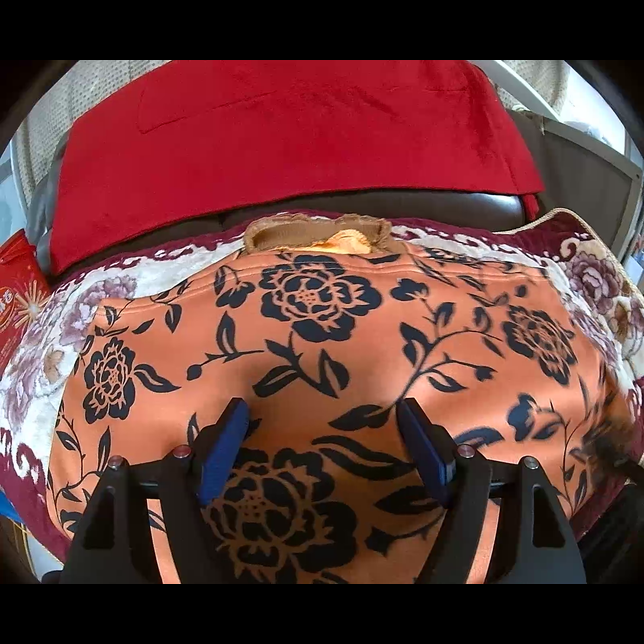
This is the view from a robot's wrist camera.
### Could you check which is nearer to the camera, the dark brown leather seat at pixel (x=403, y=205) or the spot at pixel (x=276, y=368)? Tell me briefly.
It looks like the spot at pixel (x=276, y=368) is nearer.

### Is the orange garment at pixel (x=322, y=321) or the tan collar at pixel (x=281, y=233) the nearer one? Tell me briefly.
Looks like the orange garment.

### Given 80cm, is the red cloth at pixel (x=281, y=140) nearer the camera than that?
yep

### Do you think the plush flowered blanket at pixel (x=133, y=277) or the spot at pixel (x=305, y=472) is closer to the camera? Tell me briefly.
The nearer one is the spot at pixel (x=305, y=472).

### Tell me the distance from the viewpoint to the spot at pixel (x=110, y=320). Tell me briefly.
About 18.1cm.

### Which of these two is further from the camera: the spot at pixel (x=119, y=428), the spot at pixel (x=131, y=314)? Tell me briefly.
The spot at pixel (x=131, y=314) is further away.

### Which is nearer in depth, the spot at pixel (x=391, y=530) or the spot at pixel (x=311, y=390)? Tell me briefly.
Going with the spot at pixel (x=391, y=530).

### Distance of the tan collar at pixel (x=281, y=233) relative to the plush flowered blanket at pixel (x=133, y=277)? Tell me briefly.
Just about 24.2cm.

